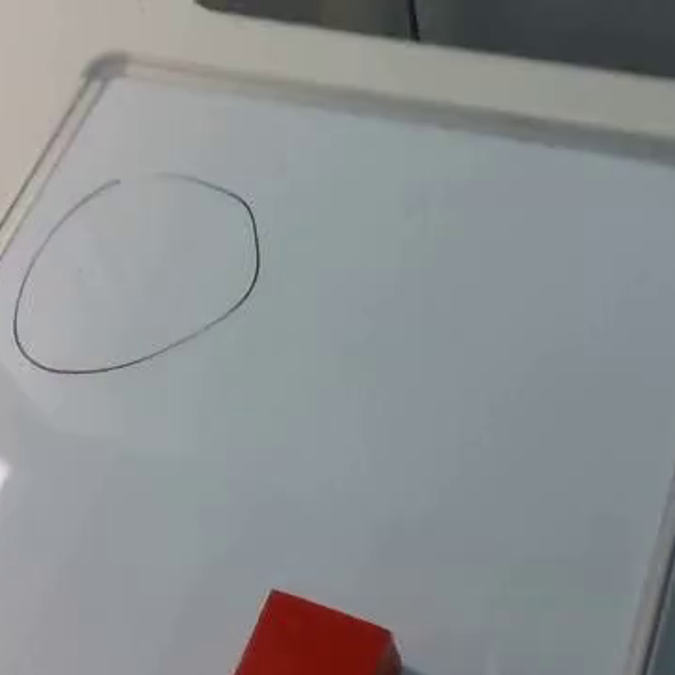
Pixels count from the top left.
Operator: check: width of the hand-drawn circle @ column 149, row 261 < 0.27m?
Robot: Yes.
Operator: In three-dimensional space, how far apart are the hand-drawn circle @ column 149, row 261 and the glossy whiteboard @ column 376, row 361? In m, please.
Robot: 0.139m.
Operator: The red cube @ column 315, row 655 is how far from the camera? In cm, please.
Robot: 41.7cm.
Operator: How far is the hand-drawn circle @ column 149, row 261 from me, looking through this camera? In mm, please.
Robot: 584mm.
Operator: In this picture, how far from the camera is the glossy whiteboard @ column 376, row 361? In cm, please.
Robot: 53.0cm.
